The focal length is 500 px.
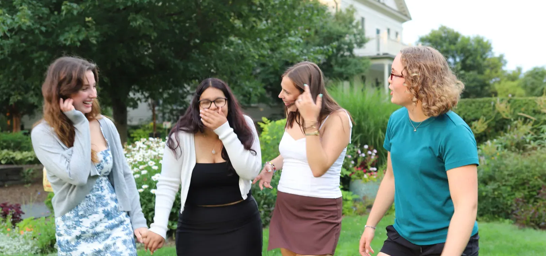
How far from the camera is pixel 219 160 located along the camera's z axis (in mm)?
3096

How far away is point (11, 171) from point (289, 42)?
25.7 feet

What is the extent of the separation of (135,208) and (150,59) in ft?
30.4

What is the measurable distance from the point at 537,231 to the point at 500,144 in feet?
12.1

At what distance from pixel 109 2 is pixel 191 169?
7.67 m

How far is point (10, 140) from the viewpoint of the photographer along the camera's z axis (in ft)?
48.9

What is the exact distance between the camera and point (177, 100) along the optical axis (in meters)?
13.4

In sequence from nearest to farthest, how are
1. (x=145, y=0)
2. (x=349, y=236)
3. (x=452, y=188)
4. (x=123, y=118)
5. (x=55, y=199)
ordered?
(x=452, y=188) → (x=55, y=199) → (x=349, y=236) → (x=145, y=0) → (x=123, y=118)

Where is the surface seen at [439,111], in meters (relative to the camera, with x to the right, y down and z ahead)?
(0.74, -0.07, 2.23)

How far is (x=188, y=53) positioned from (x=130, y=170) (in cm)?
956

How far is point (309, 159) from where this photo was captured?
2948 mm

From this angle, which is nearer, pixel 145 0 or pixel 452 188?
pixel 452 188

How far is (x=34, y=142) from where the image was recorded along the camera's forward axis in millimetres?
2731

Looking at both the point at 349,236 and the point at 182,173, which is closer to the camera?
the point at 182,173

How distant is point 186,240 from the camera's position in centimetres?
307

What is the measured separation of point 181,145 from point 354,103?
24.4 feet

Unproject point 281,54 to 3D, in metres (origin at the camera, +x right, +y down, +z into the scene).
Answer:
(0.23, -1.97, 13.52)

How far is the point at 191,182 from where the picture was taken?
3.06 metres

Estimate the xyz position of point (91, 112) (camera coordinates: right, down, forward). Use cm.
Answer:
(-111, -10, 304)

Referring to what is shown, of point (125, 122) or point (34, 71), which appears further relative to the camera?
point (125, 122)

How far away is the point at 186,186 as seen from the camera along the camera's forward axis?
3.02 metres

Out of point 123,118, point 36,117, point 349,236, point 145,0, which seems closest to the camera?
point 349,236

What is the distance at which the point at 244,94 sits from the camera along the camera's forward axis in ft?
44.6
